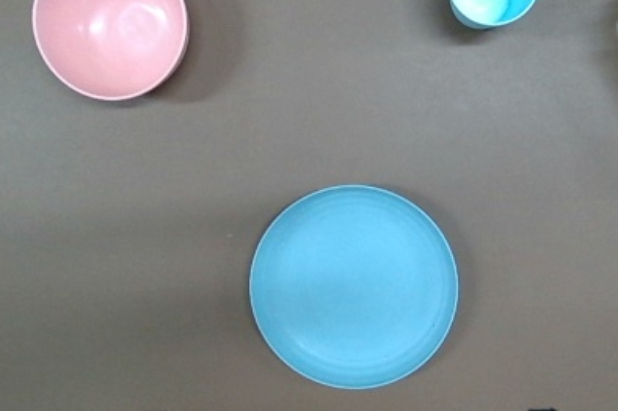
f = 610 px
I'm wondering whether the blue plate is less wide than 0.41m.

yes

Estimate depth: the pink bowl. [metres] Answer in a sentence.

It's about 0.567m away.

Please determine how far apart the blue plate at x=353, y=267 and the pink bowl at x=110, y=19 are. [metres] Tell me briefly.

Straight line: 0.329m.

